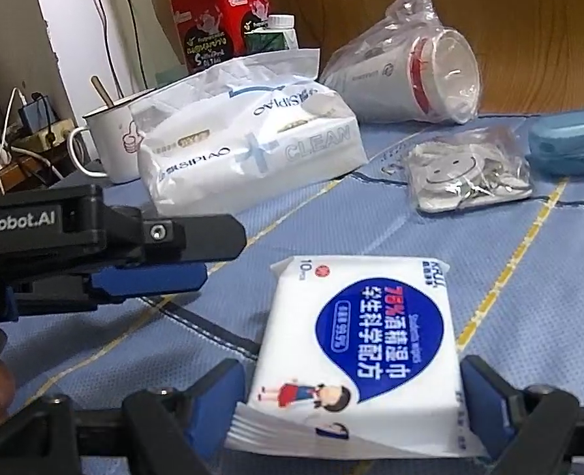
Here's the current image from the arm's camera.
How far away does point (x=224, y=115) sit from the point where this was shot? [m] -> Somewhere near 0.339 m.
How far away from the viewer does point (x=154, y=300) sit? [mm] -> Point (x=154, y=300) sits about 263 mm away.
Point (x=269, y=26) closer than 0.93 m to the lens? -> yes
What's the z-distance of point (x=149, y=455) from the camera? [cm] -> Approximately 6.9 cm.
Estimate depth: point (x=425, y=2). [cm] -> It's about 42.9 cm away.
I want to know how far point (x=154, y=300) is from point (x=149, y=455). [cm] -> Around 20.1 cm, point to point.
